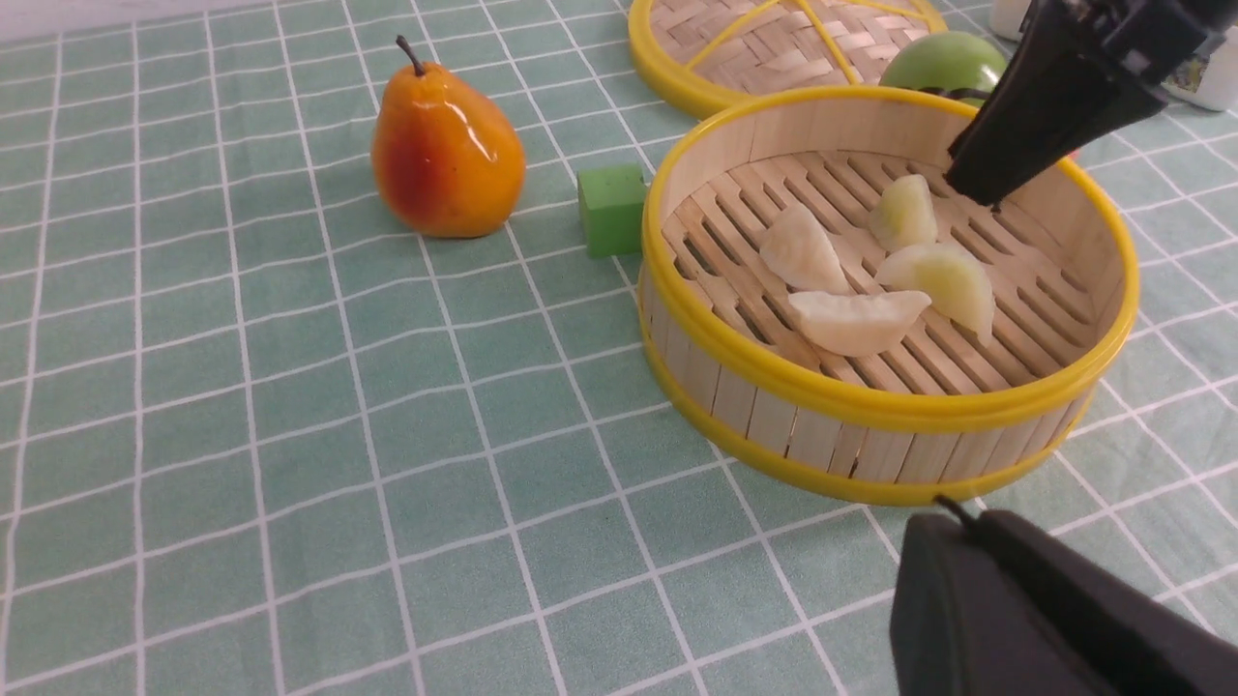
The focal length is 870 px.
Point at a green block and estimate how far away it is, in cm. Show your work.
Pixel: (612, 208)
Edges: (609, 166), (620, 254)
Size in the image = √((620 - 609)² + (254 - 166)²) = 89 px
Actual size ≈ 4.8 cm
Depth = focal length · actual size / size in the image = 870 · 4.8 / 89 = 46.9 cm
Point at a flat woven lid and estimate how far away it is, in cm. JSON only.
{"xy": [775, 43], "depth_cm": 58.1}
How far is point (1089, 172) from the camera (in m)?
0.557
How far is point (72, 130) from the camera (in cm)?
55.4
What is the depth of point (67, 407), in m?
0.401
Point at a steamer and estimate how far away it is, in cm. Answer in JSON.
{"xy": [869, 401], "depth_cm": 32.5}
